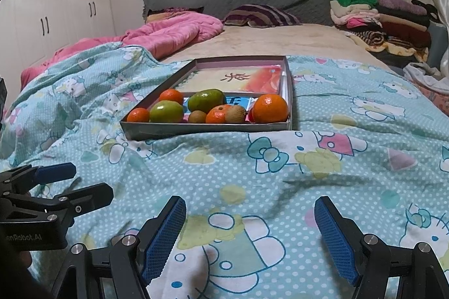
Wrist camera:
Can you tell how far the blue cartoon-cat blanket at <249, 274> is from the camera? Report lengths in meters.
0.115
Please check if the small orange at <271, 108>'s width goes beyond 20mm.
Yes.
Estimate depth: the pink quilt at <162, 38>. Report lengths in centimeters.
65.6
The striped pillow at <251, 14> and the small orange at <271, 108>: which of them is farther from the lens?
striped pillow
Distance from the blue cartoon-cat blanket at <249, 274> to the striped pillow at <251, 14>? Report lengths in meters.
1.630
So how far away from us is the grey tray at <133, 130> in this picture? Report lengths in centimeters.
23.1
